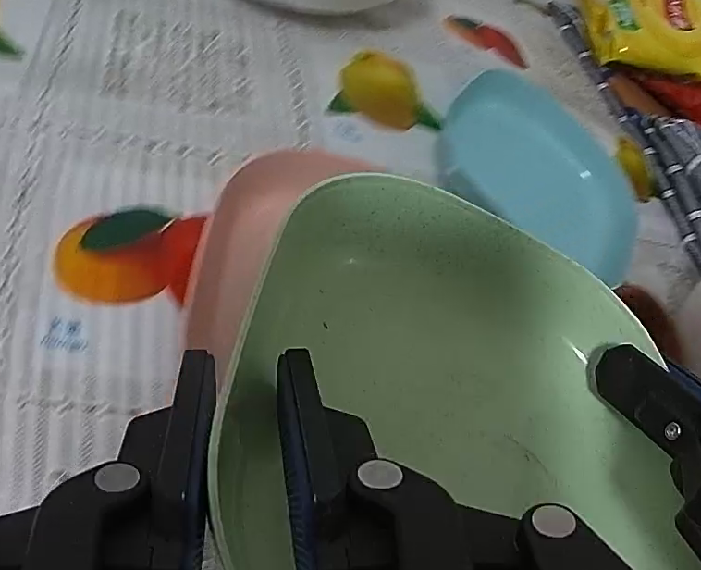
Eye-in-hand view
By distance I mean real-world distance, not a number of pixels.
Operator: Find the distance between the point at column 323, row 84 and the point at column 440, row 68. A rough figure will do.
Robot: 11 centimeters.
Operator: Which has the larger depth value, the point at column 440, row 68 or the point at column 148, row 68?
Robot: The point at column 440, row 68.
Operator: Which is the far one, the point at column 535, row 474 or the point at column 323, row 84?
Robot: The point at column 323, row 84.
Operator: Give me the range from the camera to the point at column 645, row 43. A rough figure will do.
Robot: 46 centimeters.
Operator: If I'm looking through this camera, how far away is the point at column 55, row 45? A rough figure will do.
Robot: 24 centimeters.
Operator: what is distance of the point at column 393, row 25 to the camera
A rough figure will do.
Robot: 37 centimeters.
